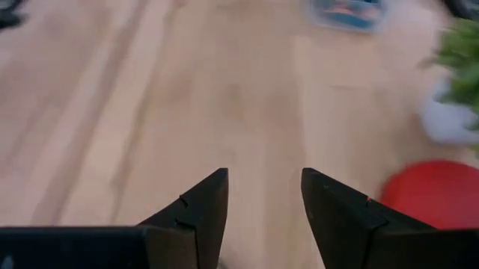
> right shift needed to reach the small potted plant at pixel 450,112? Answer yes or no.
yes
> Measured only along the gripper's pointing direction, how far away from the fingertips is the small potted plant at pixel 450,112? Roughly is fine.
16cm
